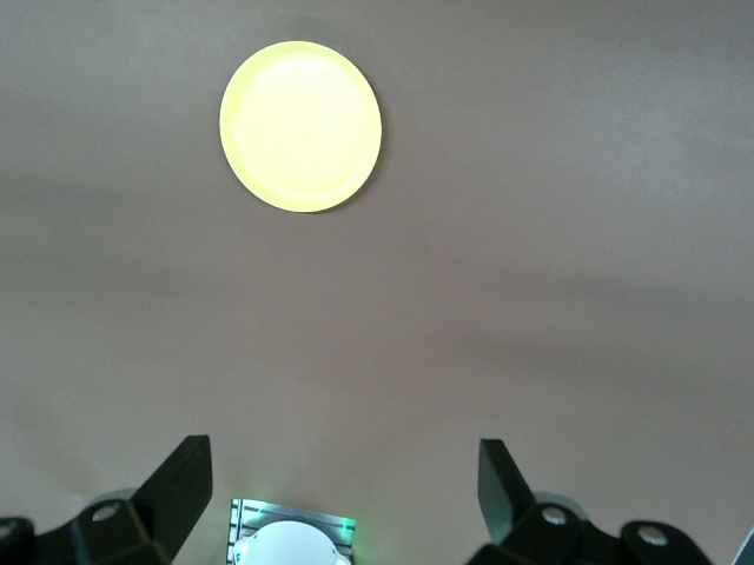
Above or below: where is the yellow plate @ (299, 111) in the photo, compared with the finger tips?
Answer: above
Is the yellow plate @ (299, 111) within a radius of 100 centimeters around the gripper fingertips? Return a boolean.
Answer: true
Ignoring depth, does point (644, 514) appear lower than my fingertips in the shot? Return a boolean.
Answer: true
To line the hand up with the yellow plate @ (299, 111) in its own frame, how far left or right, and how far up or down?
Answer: 7.8 centimeters to the left, then 21.6 centimeters up
